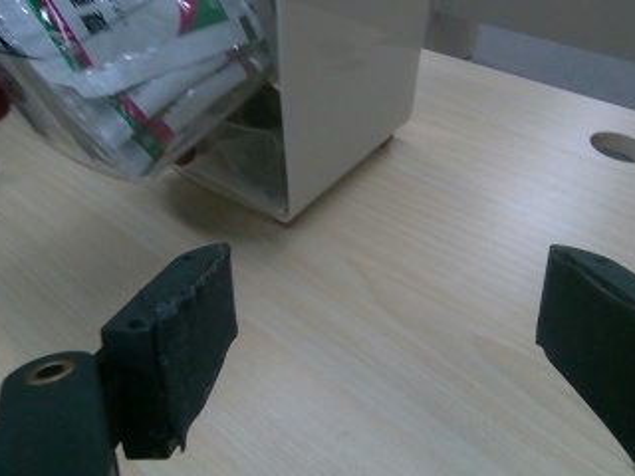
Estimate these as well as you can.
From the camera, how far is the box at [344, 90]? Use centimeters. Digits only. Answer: 24.7
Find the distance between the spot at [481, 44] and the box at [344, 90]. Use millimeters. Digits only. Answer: 2052
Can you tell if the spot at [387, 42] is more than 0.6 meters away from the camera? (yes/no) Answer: no
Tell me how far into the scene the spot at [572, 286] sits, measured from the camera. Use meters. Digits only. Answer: 0.083
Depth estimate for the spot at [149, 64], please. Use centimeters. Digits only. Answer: 16.3
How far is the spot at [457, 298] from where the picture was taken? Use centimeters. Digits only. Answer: 24.1
